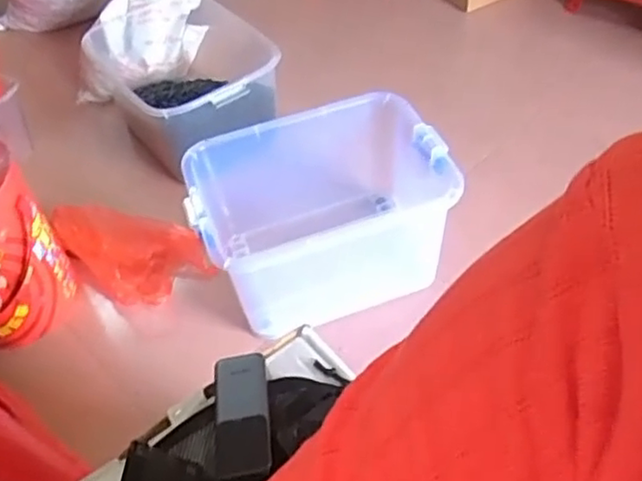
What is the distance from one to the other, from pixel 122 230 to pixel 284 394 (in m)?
0.800

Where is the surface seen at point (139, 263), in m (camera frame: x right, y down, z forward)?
(-0.387, 0.049, 1.405)

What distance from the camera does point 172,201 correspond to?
1.639 metres

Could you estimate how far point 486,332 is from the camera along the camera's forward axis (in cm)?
18.4

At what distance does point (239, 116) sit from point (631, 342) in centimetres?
138.3

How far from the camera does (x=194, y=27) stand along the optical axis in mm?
2004

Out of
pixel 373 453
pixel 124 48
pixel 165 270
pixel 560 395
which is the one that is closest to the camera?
pixel 560 395

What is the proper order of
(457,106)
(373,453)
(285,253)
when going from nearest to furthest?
(373,453), (285,253), (457,106)

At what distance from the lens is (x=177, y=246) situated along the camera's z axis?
4.648ft

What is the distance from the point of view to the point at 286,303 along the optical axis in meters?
1.228

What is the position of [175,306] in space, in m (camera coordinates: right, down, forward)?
(-0.290, 0.130, 1.320)

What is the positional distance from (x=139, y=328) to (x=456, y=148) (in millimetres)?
1095

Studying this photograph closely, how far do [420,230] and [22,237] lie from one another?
72.8 cm

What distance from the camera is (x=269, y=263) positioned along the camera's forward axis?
1104 mm

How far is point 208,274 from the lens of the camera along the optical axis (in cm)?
142.2

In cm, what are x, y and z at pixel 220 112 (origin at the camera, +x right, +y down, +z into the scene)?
(-22.2, -28.3, 144.2)

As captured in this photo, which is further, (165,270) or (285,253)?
(165,270)

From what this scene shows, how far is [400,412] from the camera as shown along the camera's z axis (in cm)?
20.1

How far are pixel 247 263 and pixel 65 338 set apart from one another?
48.0 centimetres

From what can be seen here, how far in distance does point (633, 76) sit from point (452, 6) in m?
0.575

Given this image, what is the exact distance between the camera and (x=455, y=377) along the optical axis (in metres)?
0.188

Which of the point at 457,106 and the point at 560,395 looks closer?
the point at 560,395
